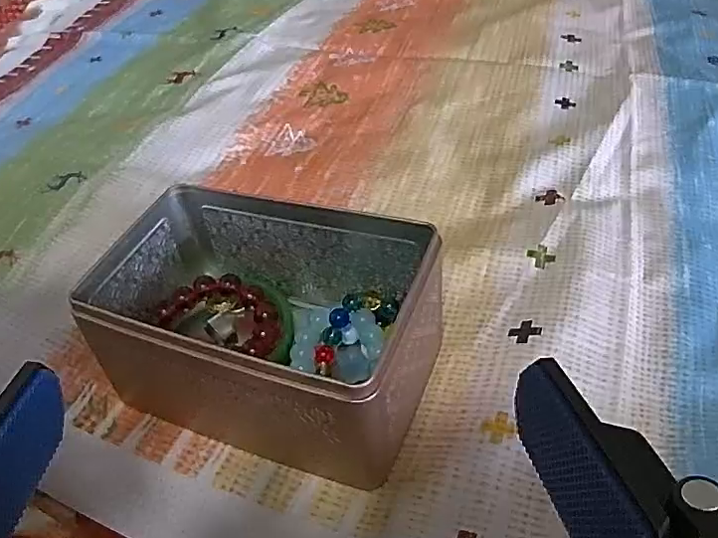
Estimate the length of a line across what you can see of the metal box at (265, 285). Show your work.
True size ≈ 11.4 cm
Opposite edges: (216, 439), (293, 202)
Size in the image = sqrt((293 - 216)^2 + (439 - 202)^2) = 249 px
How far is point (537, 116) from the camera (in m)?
0.43
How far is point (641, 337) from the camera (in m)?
0.27
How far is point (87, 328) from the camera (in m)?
0.25
